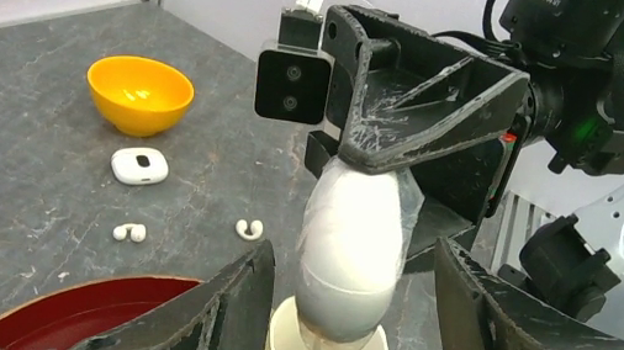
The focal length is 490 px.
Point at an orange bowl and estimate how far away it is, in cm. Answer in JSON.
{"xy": [143, 94], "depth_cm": 58.1}
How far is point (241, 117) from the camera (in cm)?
67.8
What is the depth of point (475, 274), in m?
0.12
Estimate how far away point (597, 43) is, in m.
0.24
